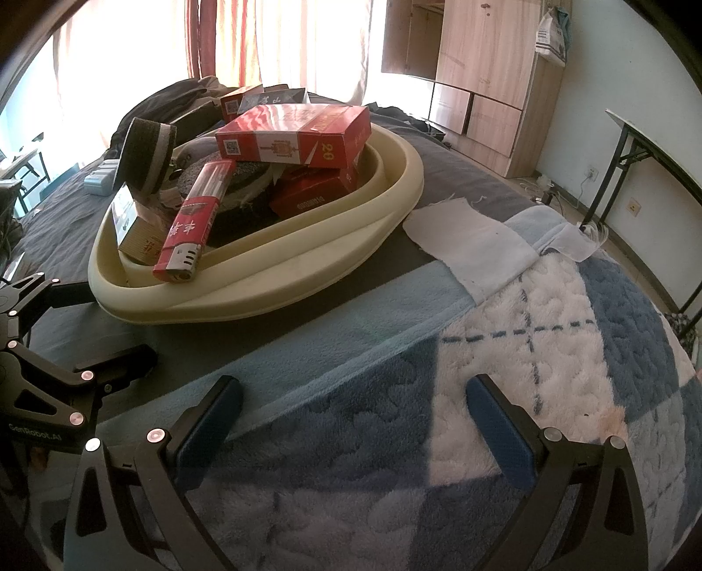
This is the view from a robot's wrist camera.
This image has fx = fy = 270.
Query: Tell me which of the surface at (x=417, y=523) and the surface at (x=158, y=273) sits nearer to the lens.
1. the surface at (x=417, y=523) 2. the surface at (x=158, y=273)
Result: 1
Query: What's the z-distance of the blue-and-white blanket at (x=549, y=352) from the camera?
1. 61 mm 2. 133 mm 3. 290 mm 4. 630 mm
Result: 2
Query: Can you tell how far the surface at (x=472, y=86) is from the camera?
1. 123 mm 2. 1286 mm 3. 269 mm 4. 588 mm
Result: 2
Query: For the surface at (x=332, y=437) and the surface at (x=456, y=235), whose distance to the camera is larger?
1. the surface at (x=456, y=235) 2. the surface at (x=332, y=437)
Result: 1
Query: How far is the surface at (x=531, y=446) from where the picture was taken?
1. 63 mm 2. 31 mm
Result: 1
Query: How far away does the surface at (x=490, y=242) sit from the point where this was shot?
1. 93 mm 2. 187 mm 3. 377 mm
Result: 2
